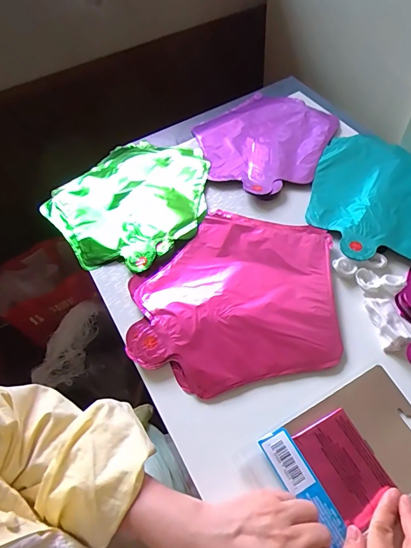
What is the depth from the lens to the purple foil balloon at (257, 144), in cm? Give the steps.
Opposite edges: (192, 131), (337, 131)
True size across the line of sight ≈ 24.3 cm
Size in pixels = 337 − 192 = 145 px
Focal length ≈ 360 px
Distance = focal length × true size / size in pixels = 360 × 24.3 / 145 = 60.3 cm
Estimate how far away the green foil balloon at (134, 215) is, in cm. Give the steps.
Opposite edges: (75, 255), (208, 161)
True size across the line of sight ≈ 24.9 cm
Size in pixels = √((208 − 75)² + (255 − 161)²) = 163 px
Distance = focal length × true size / size in pixels = 360 × 24.9 / 163 = 55.0 cm
